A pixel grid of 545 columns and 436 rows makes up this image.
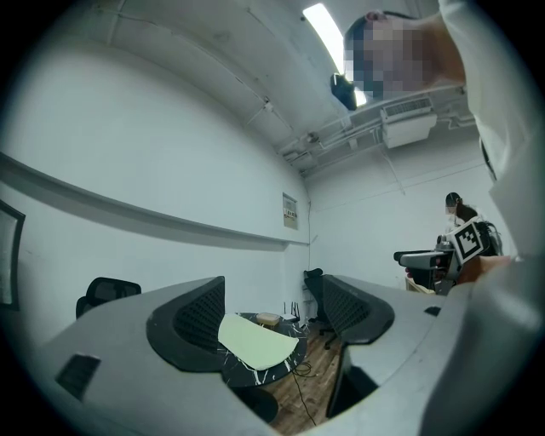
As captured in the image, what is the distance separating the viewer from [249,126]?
174.9cm

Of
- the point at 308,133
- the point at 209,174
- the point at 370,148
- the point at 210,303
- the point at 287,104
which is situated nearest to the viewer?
the point at 210,303

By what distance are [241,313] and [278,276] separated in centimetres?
82.6

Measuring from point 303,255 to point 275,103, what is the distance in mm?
2453

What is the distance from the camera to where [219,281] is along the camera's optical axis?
76 mm

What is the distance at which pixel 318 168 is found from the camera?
2.720 metres

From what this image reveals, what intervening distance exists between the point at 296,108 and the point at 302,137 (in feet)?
1.552

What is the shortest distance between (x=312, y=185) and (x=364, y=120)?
162.9 cm

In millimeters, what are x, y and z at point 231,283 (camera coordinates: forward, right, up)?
(1163, -428, -672)

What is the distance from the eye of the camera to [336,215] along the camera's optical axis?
2228mm

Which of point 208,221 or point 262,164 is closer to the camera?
point 208,221

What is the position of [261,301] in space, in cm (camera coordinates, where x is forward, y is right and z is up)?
(136.8, -15.6, -101.8)

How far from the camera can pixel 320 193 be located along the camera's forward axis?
2.583 metres

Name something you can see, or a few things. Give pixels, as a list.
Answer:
- towel (256,345)

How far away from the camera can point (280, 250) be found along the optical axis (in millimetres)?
1882

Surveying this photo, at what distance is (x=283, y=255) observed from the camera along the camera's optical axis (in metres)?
1.902

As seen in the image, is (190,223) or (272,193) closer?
(190,223)

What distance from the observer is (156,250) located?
754mm
